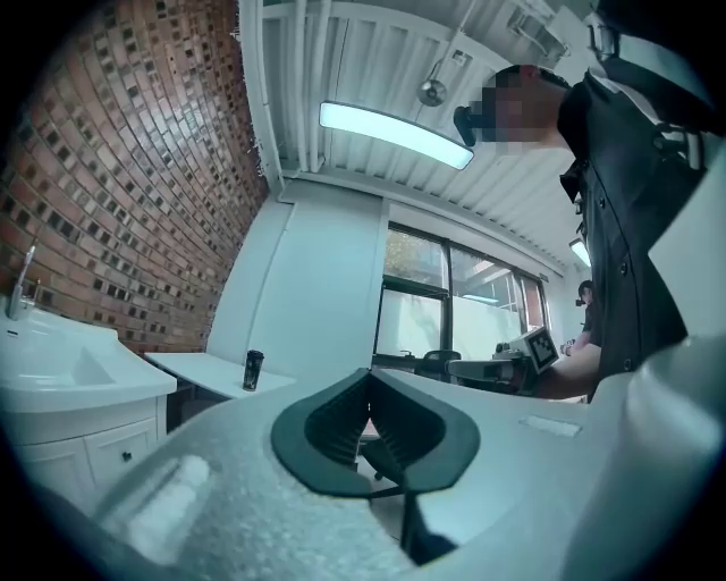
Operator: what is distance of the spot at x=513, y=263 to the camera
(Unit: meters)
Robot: 2.48 m.
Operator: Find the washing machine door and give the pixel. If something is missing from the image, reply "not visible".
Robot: not visible
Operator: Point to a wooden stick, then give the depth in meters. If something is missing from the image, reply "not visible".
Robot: not visible
